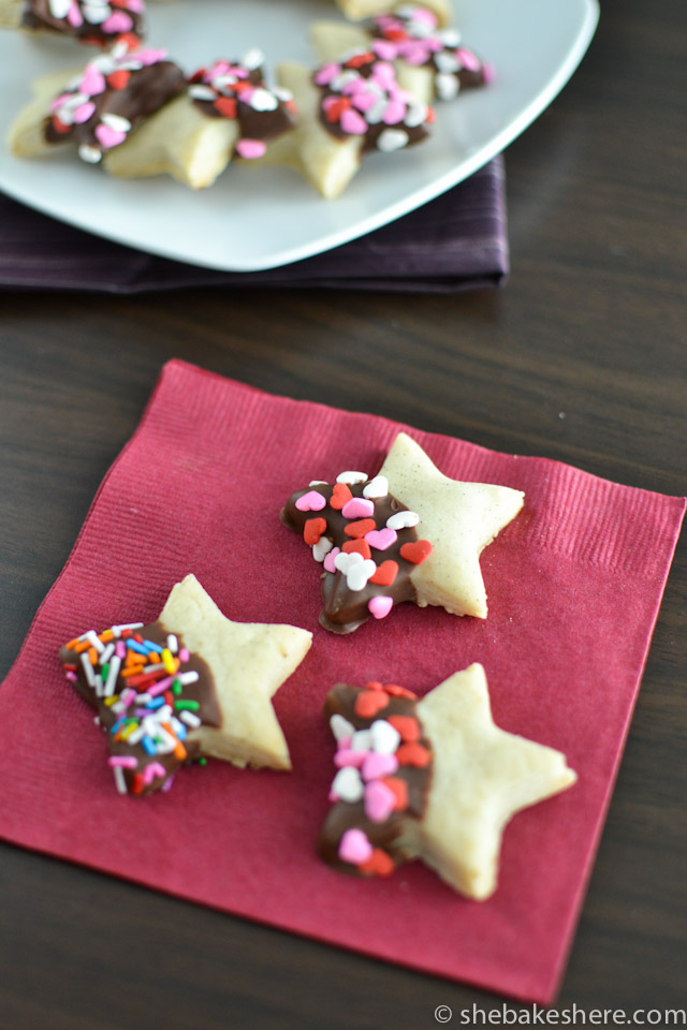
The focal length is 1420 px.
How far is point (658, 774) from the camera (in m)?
0.33
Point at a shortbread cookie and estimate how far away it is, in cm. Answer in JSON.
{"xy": [429, 780], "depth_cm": 31.7}
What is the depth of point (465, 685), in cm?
33.2
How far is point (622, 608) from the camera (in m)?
0.35
